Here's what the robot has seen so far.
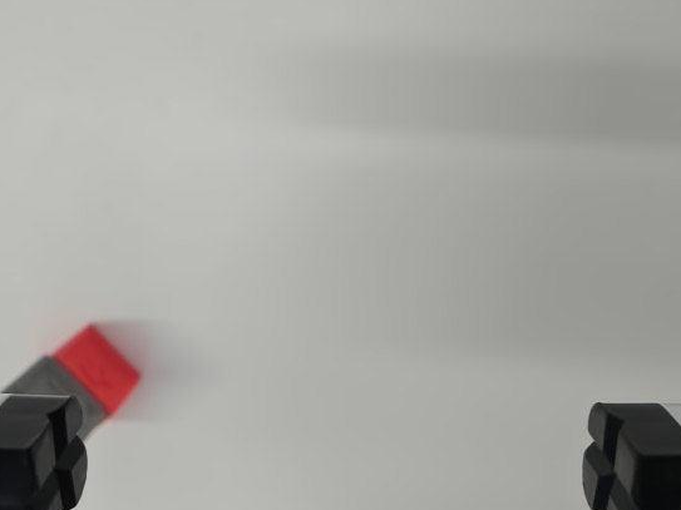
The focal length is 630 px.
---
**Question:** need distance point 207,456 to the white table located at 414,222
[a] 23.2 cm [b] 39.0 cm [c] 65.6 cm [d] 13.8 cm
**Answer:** a

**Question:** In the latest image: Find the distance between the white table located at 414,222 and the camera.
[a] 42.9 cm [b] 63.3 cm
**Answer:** a

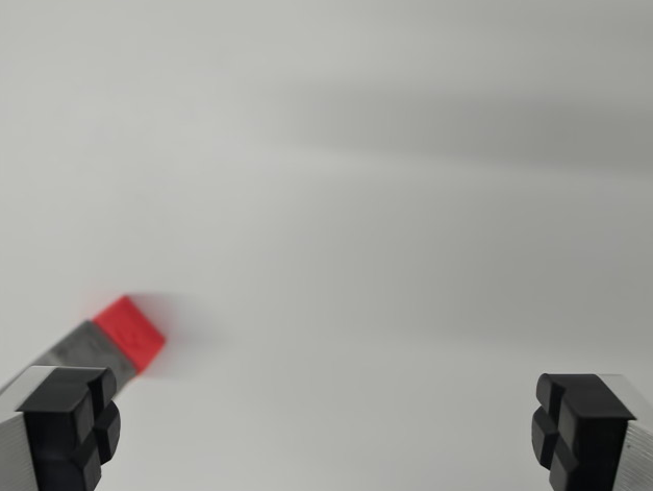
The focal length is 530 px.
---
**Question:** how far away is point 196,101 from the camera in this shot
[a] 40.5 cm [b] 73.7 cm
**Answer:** a

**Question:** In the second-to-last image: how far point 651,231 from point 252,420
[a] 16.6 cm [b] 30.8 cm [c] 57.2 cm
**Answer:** b

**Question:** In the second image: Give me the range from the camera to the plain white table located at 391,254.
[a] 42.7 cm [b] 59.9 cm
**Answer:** a

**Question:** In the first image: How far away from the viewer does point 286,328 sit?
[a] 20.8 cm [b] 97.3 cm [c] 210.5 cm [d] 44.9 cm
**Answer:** d

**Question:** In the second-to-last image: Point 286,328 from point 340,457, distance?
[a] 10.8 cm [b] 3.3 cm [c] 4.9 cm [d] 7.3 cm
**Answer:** a

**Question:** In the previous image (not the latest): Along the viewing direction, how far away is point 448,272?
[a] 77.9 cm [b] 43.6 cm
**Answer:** b

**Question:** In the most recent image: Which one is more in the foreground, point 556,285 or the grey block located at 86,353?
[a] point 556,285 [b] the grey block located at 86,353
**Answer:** b

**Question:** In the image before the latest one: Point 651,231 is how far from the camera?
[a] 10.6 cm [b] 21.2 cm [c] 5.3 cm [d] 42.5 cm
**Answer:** d

